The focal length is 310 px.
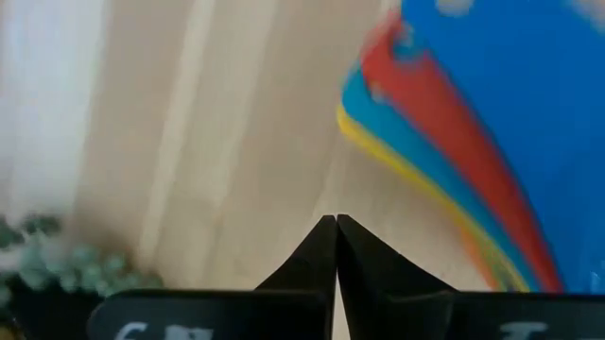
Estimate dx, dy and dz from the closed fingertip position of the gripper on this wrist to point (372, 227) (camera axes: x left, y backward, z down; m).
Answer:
(-0.024, -0.046, 0.008)

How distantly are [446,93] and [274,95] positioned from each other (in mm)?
82

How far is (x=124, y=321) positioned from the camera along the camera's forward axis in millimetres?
36

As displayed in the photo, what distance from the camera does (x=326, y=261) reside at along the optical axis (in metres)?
0.070

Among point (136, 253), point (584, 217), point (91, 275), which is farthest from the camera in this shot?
point (136, 253)

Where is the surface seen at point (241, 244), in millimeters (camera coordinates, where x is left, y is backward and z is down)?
(35, -170, 39)

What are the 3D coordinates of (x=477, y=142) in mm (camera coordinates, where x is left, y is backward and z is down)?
(-79, -139, -14)

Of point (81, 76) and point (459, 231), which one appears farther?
point (81, 76)

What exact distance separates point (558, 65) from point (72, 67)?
248mm

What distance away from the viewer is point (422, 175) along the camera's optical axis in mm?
146

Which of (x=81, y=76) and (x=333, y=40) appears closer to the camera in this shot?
(x=333, y=40)

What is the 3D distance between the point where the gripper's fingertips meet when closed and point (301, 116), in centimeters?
6.8

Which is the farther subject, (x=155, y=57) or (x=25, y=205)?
(x=25, y=205)

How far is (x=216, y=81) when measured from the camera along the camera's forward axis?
16.2cm

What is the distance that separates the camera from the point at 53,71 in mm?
179

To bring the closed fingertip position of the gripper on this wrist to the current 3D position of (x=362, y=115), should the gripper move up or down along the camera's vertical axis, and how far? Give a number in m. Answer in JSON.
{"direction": "up", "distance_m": 0.047}

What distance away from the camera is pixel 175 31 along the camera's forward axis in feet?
0.534

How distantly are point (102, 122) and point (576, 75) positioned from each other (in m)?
0.237

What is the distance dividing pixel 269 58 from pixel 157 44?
64 mm

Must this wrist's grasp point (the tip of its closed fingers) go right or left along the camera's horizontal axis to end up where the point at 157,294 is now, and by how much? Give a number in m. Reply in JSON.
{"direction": "left", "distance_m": 0.027}

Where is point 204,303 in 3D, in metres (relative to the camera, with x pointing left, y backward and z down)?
(0.012, -0.035, 0.015)

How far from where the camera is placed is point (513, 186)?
5.41 inches

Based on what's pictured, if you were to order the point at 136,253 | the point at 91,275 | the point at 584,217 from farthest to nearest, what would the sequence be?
1. the point at 136,253
2. the point at 91,275
3. the point at 584,217

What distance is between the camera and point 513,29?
0.130 m

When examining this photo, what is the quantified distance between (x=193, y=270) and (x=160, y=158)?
0.222 ft

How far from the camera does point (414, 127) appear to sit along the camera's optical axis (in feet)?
0.472

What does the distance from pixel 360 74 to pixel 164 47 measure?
10.6cm
